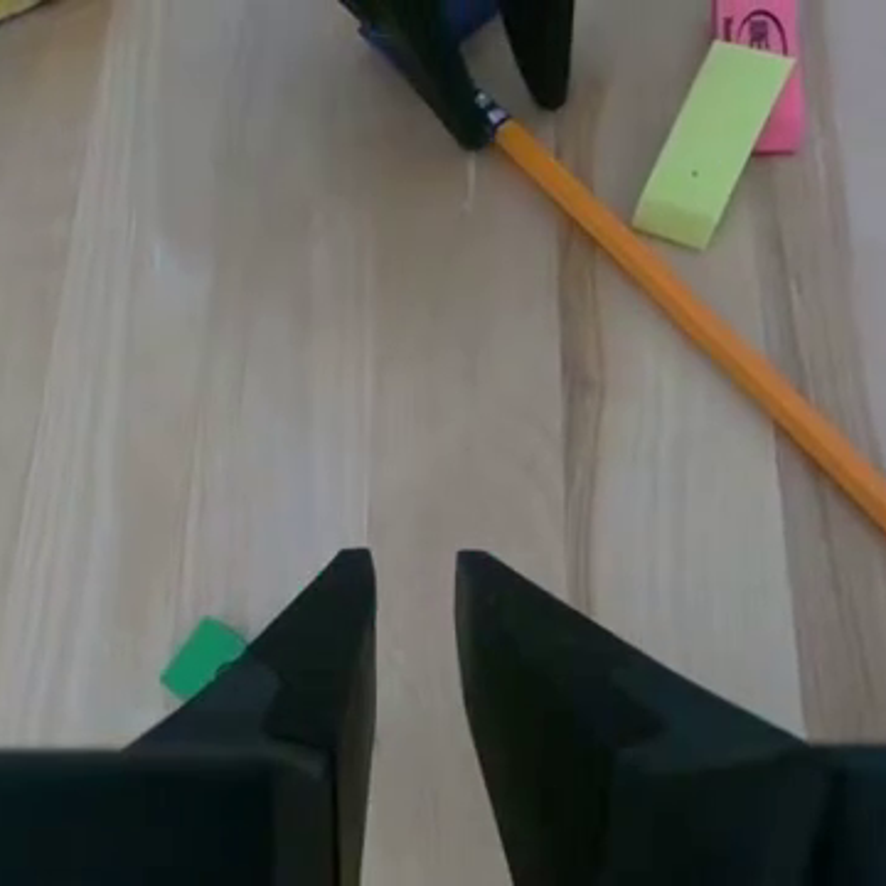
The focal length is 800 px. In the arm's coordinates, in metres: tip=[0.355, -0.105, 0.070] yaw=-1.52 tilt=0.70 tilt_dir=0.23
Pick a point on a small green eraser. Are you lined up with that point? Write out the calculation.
Small green eraser: pixel (739, 82)
Where the gripper would land, going straight down: (439, 645)
Error right in the picture ≈ 0.079 m
Error up in the picture ≈ 0.128 m
Picture right, in the arm's axes = (cos(yaw), sin(yaw)) = (cos(-1.52), sin(-1.52)) = (0.051, -0.999)
Picture up, in the arm's axes = (-sin(yaw), cos(yaw)) = (0.999, 0.051)
Move = error right · picture right + error up · picture up = 0.079 · (0.051, -0.999) + 0.128 · (0.999, 0.051) = (0.132, -0.072) m
Goal = tip + move = (0.355, -0.105) + (0.132, -0.072) = (0.487, -0.177) m
Distance to move = √(0.132² + (-0.072)²) = 0.150 m
Lined up (within 0.02 m)? 0.150 ≥ 0.02, so no
